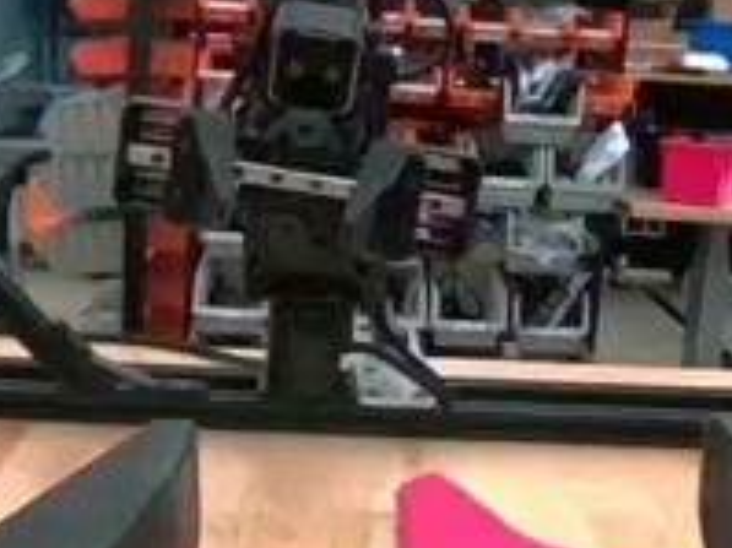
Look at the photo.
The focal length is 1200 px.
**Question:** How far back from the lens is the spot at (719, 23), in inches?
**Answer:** Close to 187.4 inches.

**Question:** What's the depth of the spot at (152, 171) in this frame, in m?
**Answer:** 0.606 meters from the camera.

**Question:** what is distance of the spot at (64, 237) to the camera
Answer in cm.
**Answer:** 289.8 centimeters or so.

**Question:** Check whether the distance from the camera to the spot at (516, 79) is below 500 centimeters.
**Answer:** yes

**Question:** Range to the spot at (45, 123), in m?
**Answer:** Its depth is about 2.862 meters.

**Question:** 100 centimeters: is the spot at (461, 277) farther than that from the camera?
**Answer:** yes

